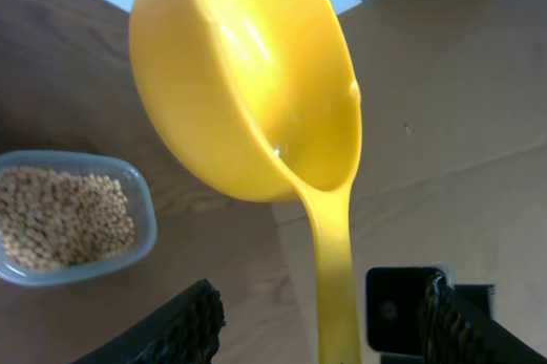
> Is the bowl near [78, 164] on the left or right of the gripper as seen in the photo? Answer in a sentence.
For the bowl near [78, 164], it's left.
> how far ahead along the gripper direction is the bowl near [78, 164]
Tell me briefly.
Approx. 24.1cm.
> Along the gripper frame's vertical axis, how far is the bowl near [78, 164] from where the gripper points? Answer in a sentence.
Shift 6.1cm down.
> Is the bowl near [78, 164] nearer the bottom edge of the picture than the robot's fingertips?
No.
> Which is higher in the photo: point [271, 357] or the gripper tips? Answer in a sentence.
The gripper tips are higher in the photo.
